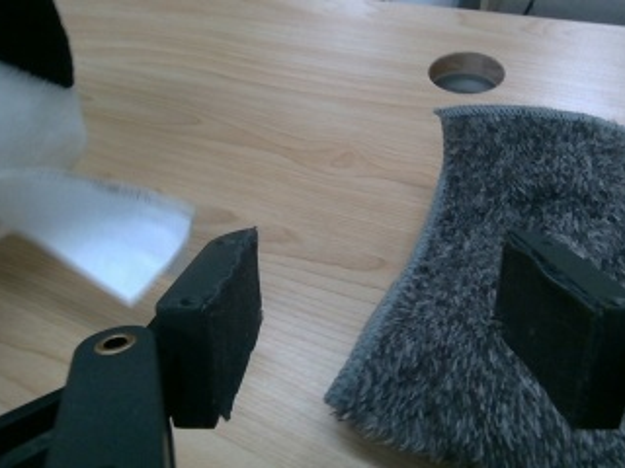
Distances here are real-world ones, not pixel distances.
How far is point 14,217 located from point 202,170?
106 millimetres

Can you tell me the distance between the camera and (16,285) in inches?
8.86

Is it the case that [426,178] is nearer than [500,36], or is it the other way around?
[426,178]

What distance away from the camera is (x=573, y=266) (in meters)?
0.076

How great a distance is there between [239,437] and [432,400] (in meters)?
0.076

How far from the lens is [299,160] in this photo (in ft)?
0.815

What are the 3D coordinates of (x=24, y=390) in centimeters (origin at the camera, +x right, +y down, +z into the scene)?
(-12.1, 6.7, 18.9)

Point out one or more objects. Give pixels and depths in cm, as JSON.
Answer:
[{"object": "wooden table", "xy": [303, 108], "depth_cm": 27.8}]

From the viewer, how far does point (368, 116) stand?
264 millimetres

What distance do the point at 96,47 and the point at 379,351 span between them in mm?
363

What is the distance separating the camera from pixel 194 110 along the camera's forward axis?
0.967 feet

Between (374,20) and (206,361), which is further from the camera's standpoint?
(374,20)

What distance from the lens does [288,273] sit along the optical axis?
203mm

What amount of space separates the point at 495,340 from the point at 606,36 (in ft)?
0.883

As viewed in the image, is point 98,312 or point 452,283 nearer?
point 452,283

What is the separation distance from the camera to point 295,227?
0.219 metres

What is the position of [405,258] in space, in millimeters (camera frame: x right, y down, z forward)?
(44, 11, 197)

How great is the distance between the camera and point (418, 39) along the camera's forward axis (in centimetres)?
30.8
